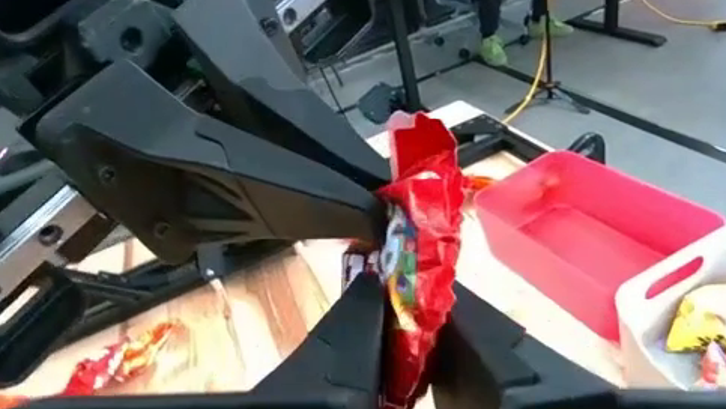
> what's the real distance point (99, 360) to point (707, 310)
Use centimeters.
53.9
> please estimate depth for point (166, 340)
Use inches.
20.7
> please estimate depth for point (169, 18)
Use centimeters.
14.2
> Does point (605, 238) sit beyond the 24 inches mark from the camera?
no
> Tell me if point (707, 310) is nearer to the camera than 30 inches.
yes
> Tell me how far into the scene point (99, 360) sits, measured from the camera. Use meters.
0.485
